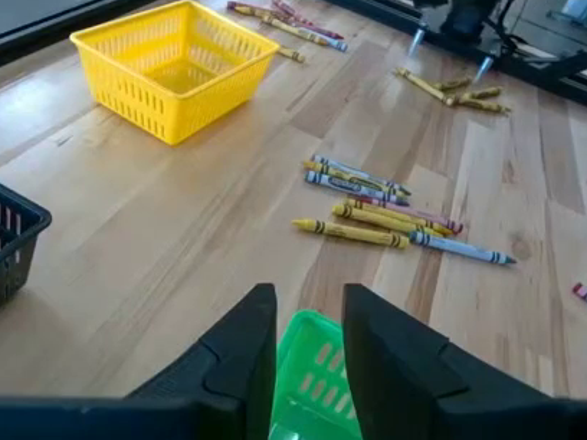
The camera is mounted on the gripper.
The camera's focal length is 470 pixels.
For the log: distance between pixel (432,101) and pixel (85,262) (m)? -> Roughly 0.451 m.
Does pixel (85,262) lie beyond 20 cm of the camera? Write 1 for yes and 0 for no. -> 1
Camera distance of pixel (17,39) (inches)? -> Pixel (17,39) sits about 16.1 in away.
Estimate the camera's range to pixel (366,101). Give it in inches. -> 20.7 in, roughly.
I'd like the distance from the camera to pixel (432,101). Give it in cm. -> Somewhere near 57.5 cm.
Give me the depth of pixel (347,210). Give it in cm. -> That's 36.9 cm.
